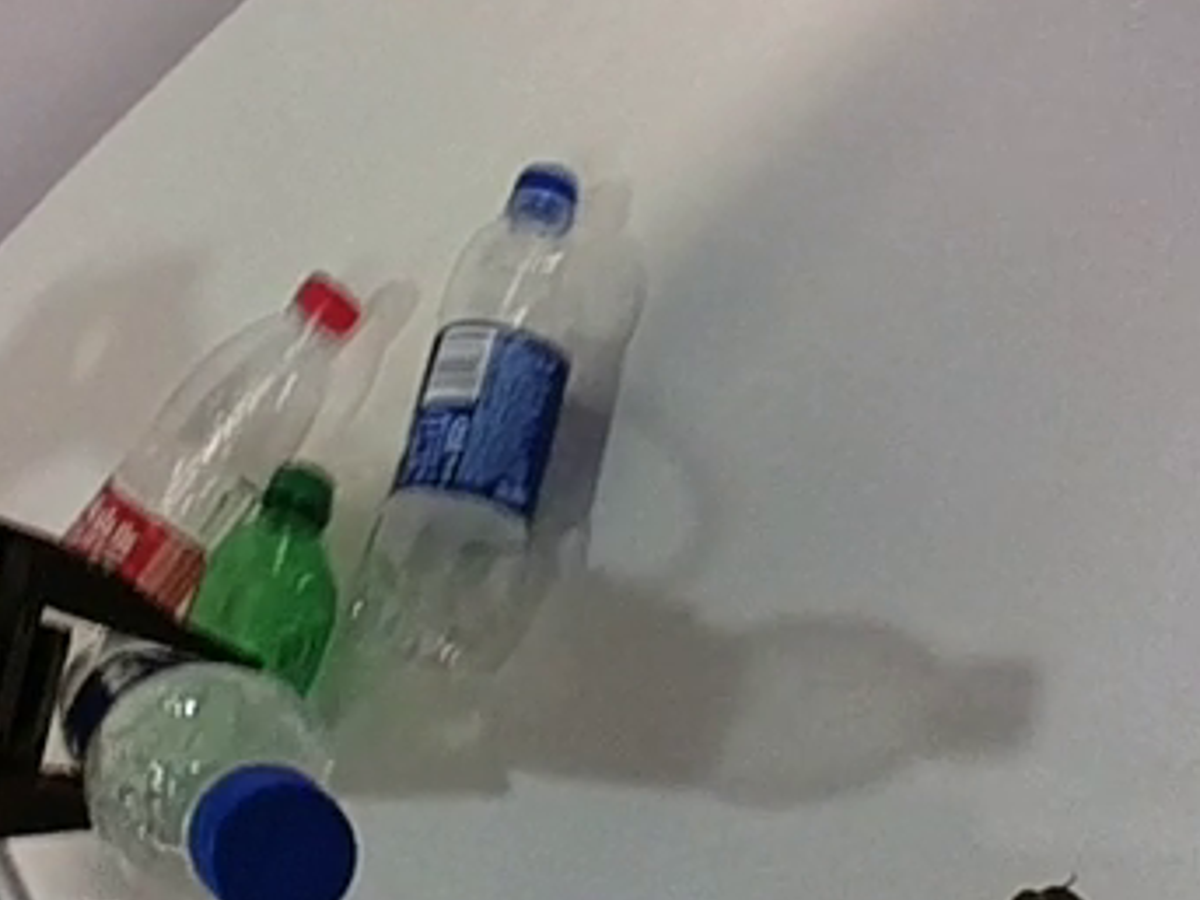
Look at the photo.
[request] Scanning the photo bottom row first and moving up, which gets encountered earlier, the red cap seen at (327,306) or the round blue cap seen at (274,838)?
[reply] The round blue cap.
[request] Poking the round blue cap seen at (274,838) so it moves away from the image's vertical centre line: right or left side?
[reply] Right.
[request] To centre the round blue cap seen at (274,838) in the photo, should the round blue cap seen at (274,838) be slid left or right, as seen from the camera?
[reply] Right.
